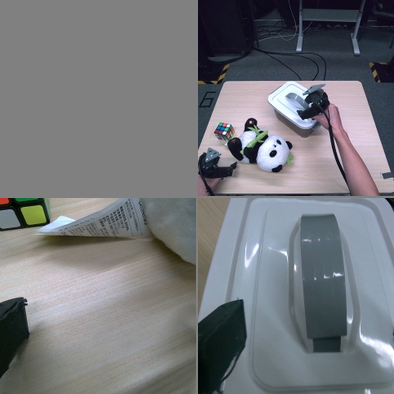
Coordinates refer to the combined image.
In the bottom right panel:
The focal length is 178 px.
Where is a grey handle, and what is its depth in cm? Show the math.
Pixel: (322, 285)
Endpoints: (302, 285), (344, 282)
Apparent size = √((344 − 302)² + (285 − 282)²) = 42 px
True size ≈ 2.5 cm
Distance from the camera = focal length × true size / apparent size = 178 × 2.5 / 42 = 10.6 cm
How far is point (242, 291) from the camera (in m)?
0.14
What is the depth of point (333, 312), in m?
0.11
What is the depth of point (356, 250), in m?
0.16
